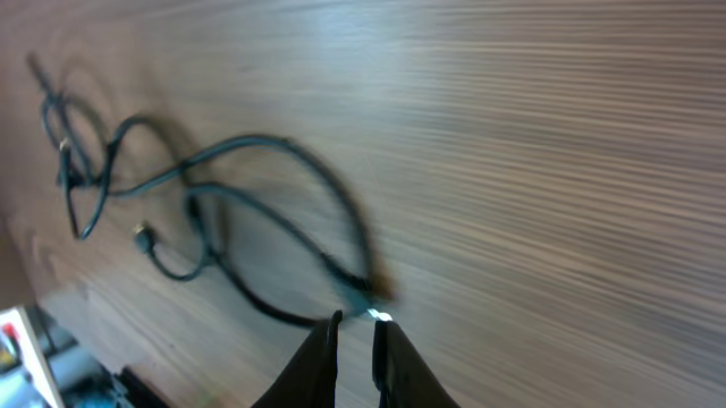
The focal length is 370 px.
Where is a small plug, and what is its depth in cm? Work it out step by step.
Location: (144, 239)
Edge pixels: (144, 224), (144, 253)
Apparent size = 253 − 224 = 29 px
Physical size ≈ 2.7 cm
Depth = focal length × physical size ÷ apparent size = 370 × 2.7 ÷ 29 = 34.4 cm
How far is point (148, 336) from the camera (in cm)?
43.5
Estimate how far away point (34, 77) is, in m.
0.39
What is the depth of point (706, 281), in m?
0.12
